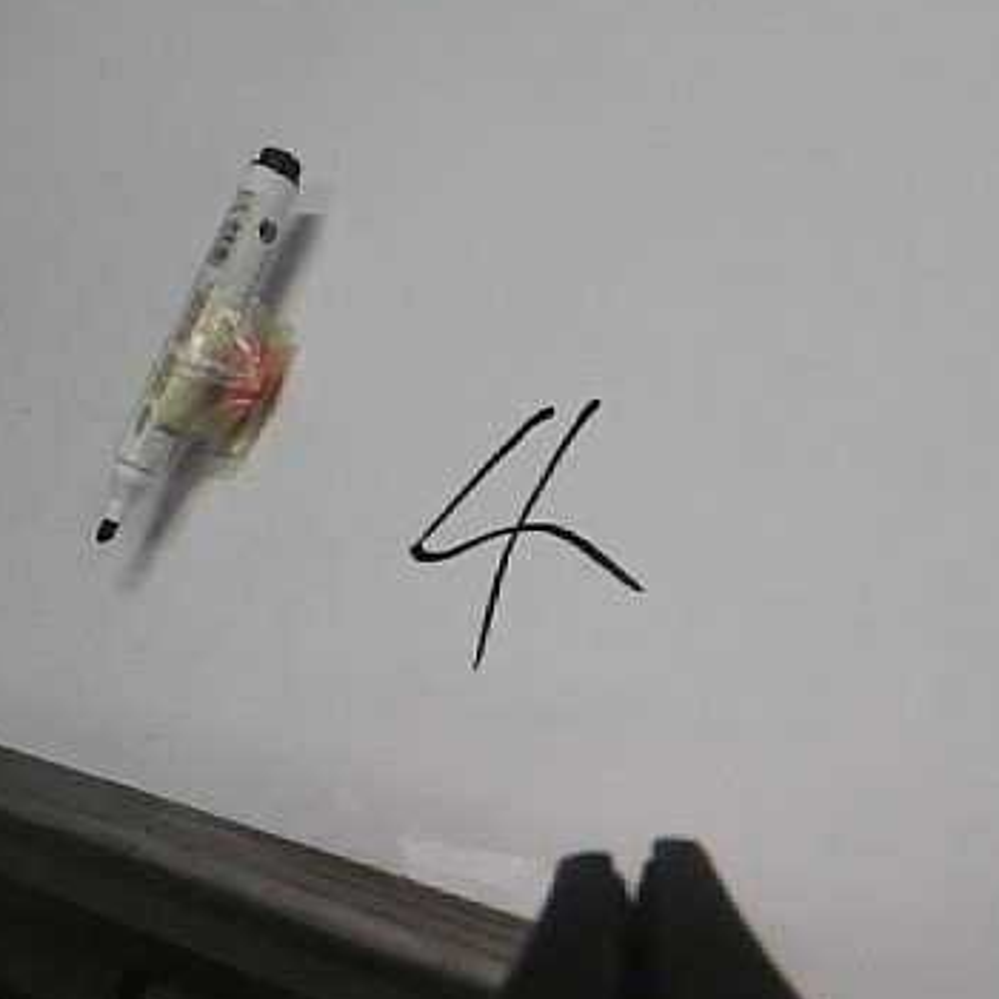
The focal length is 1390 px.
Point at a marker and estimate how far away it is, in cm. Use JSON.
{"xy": [229, 278], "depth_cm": 43.3}
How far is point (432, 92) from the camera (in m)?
0.439
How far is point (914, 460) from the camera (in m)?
0.321
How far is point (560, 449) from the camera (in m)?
0.374
